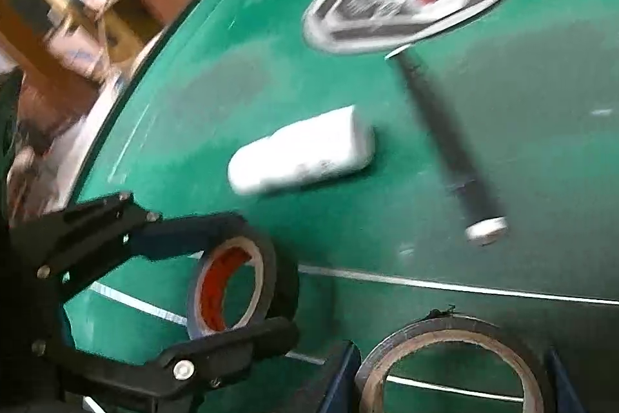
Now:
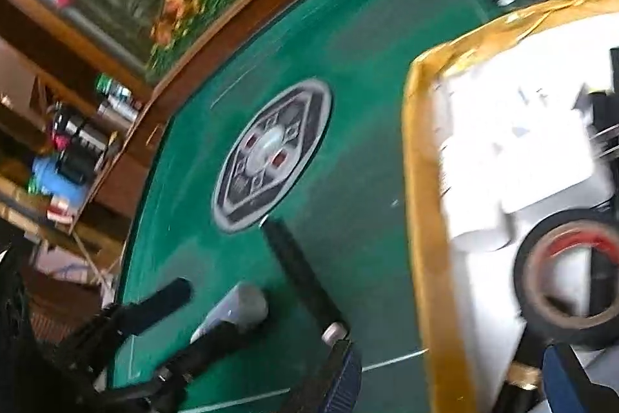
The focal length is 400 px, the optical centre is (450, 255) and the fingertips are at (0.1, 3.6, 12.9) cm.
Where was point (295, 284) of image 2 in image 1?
[436, 145]
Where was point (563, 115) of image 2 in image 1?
out of view
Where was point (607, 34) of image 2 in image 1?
out of view
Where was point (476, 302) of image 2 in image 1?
out of view
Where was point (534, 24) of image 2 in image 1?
out of view
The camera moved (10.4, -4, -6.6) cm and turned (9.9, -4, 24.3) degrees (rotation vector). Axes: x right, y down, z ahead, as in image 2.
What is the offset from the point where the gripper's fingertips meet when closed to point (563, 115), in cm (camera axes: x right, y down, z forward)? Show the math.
In image 1: out of view, so can't triangulate
Depth ≈ 18.9 cm
Right of the camera ≈ 5.7 cm
Down from the camera ≈ -7.1 cm
Offset = (right, down, depth) - fingertips = (5.7, -7.1, 18.9) - (0.1, 3.6, 12.9) = (5.6, -10.7, 6.0) cm
If I closed now, would that point be between the fingertips? no
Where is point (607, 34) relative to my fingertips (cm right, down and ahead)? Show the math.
In image 1: out of view, so can't triangulate
Depth ≈ 22.2 cm
Right of the camera ≈ 10.5 cm
Down from the camera ≈ -14.7 cm
Offset = (right, down, depth) - fingertips = (10.5, -14.7, 22.2) - (0.1, 3.6, 12.9) = (10.4, -18.3, 9.3) cm
If I closed now, would that point be between the fingertips? no
